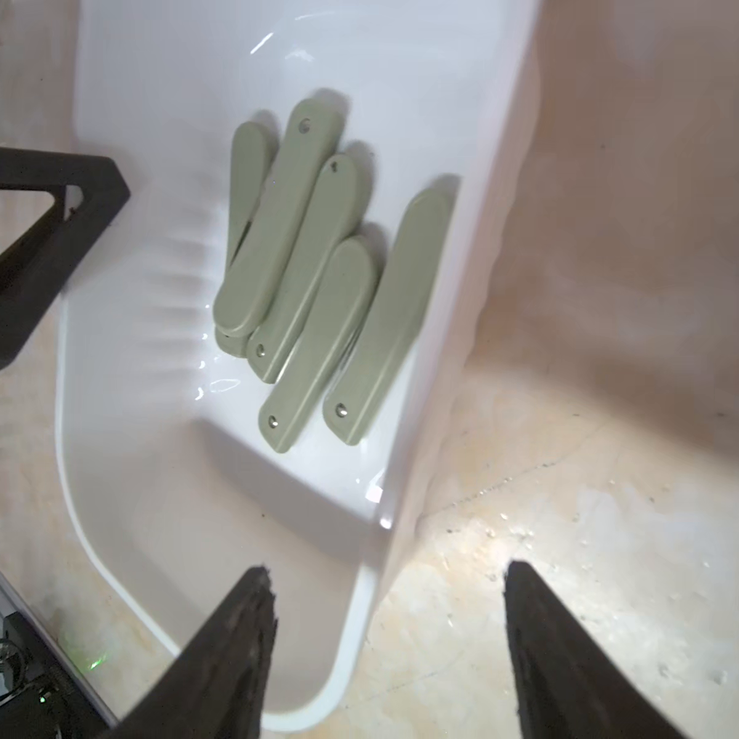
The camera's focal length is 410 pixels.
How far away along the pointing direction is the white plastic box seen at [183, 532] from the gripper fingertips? Close to 3.3 in.
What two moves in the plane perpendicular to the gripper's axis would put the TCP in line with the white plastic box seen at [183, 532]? Go 3.8 in to the left and 2.8 in down.
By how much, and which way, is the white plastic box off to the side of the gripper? Around 3.8 in to the left.
